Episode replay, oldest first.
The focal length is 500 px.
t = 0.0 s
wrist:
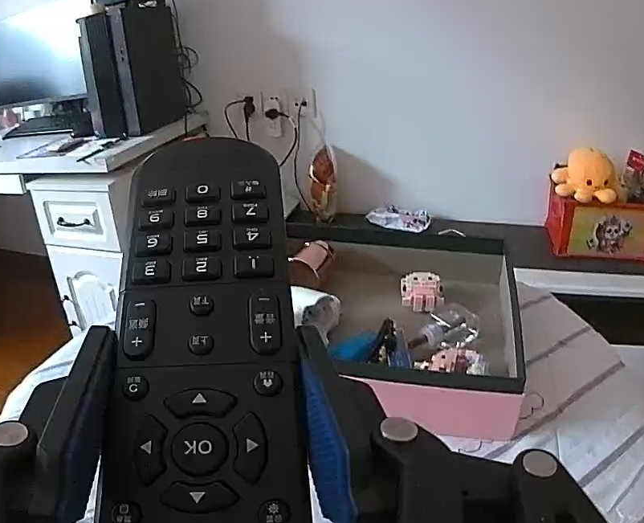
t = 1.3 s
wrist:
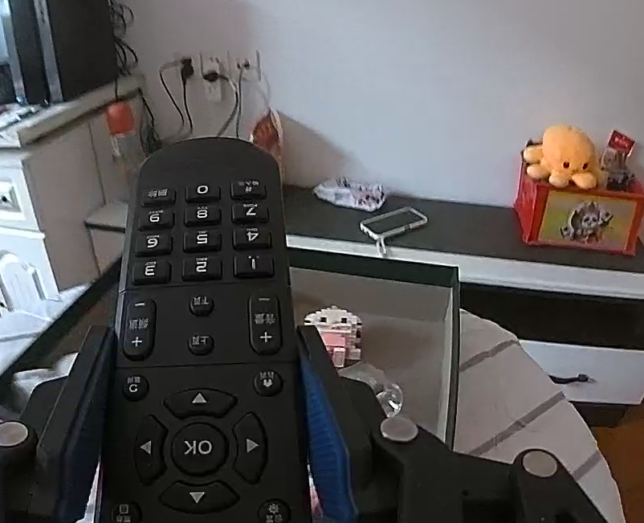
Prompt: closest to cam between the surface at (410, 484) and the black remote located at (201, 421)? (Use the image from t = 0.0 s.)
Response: The closer one is the surface at (410, 484).

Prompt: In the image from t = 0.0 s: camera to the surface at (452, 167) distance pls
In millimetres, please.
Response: The camera is 1397 mm from the surface at (452, 167).

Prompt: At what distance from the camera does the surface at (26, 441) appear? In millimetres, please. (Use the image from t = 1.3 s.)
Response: Around 68 mm.

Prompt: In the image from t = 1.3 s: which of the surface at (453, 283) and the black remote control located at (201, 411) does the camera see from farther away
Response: the surface at (453, 283)

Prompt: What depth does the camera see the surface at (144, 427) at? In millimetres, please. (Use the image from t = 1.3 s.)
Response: 92 mm or so.

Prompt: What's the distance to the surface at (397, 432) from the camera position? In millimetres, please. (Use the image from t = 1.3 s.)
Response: About 83 mm.

